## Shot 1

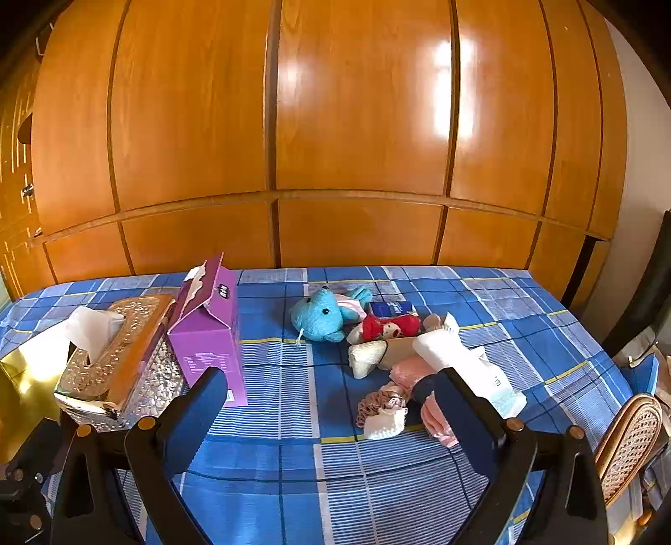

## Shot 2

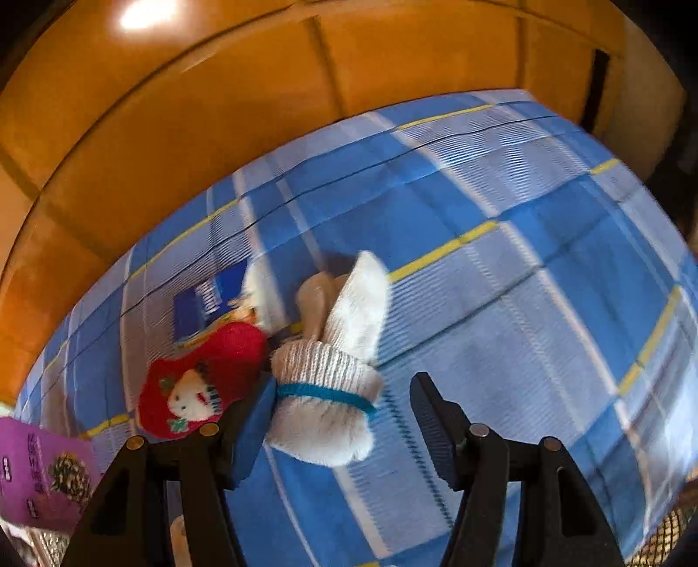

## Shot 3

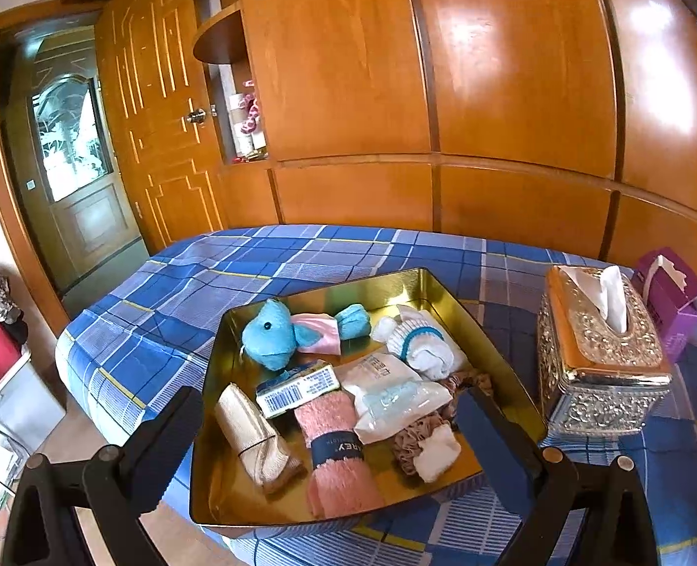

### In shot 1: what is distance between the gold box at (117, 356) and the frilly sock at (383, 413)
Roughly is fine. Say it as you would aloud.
two hundred fifty-six millimetres

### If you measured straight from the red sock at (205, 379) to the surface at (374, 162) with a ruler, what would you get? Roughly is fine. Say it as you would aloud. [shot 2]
two hundred twenty-two millimetres

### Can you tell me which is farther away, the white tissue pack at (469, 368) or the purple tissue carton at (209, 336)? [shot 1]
the white tissue pack

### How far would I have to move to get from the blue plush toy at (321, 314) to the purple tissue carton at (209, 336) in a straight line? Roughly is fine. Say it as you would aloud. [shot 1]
one hundred seventy millimetres

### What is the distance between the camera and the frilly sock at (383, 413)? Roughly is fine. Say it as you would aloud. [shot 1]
two hundred twenty-one millimetres

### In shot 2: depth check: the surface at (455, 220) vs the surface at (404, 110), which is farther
the surface at (404, 110)

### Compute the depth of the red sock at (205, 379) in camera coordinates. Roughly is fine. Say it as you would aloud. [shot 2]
one hundred thirty-three millimetres

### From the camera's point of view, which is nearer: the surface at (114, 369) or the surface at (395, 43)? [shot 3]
the surface at (114, 369)

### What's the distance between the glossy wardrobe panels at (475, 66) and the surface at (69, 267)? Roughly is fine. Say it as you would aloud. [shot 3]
three thousand five hundred thirty-four millimetres

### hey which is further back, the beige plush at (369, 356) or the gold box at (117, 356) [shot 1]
the beige plush

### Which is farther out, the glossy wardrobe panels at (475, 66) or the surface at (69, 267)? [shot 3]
the surface at (69, 267)

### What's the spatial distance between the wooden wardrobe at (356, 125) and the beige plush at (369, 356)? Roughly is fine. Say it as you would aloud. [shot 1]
four hundred nineteen millimetres

